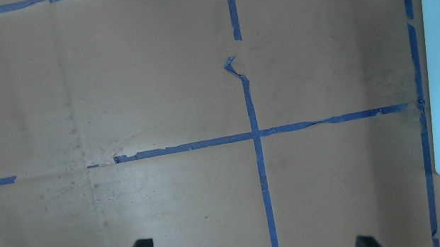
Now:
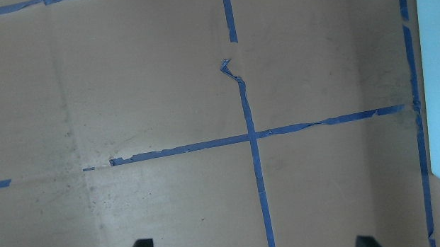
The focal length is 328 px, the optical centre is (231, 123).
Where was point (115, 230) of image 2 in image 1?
[118, 227]
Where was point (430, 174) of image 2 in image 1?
[434, 173]
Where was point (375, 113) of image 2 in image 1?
[380, 112]
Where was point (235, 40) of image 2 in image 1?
[239, 38]
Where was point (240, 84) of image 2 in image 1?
[244, 82]
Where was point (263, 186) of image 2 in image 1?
[266, 184]
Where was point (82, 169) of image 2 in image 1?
[86, 166]
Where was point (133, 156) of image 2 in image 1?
[137, 153]
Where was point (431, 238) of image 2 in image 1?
[434, 237]
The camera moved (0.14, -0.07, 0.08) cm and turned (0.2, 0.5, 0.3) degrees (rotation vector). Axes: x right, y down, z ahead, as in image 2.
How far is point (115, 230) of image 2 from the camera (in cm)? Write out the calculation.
In image 1: (118, 227)
Lens distortion: small
With the camera's turn undone = (118, 227) rotated by (-0.2, -0.5, -0.3) degrees = (115, 229)
Shift in y = 229 − 230 = -1 px, too small to triangulate
Estimated depth ≈ 48.9 cm
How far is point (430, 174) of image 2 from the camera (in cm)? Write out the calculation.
In image 1: (434, 173)
Lens distortion: small
With the camera's turn undone = (434, 173) rotated by (-0.2, -0.5, -0.3) degrees = (430, 173)
Shift in y = 173 − 174 = -1 px, too small to triangulate
Estimated depth ≈ 47.9 cm
